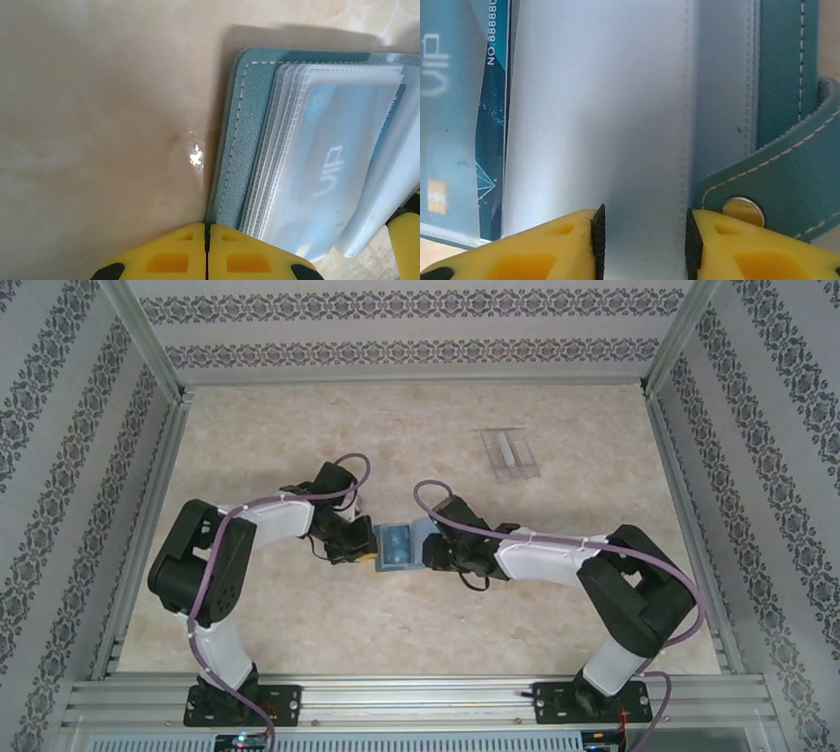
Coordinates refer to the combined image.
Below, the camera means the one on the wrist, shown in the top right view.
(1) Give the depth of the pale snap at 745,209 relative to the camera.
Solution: 8.7 cm.
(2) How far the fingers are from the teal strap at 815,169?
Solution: 4.2 cm.
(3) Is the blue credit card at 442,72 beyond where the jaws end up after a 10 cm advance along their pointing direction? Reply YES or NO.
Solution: NO.
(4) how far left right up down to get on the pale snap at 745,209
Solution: 2.3 cm right, 0.9 cm up.
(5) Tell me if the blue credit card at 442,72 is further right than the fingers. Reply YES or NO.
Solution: NO.
